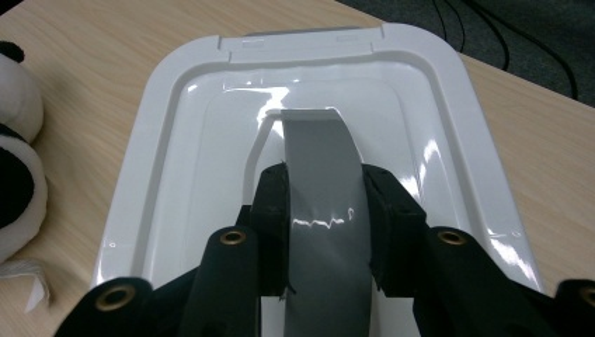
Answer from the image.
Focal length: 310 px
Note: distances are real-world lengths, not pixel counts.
Input: Compute the norm of the vector from pixel (396, 271) to pixel (229, 31).
Output: 14.3 in.
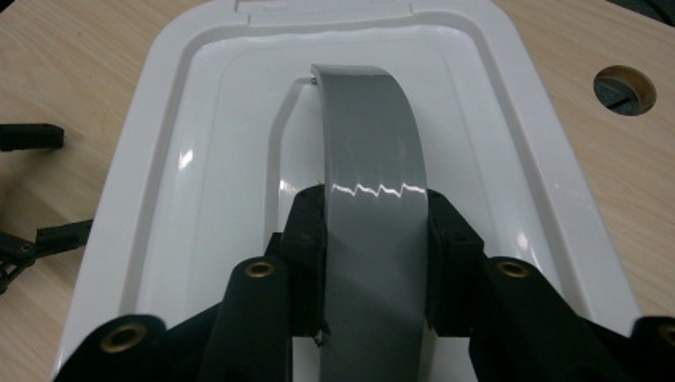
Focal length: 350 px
Input: Compute the norm of the vector from pixel (559, 105) to pixel (591, 45).
Output: 2.9 in.
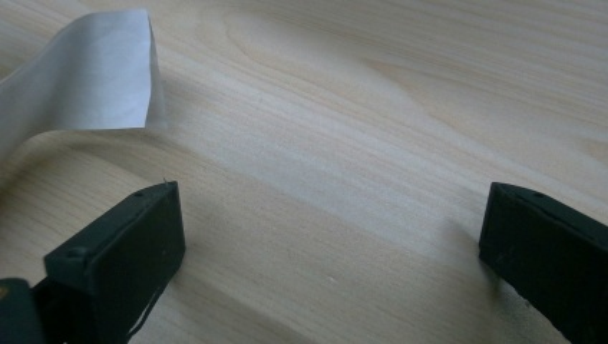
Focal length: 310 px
Input: Compute the norm of the vector from pixel (557, 221) to pixel (257, 146).
Output: 3.5 in.
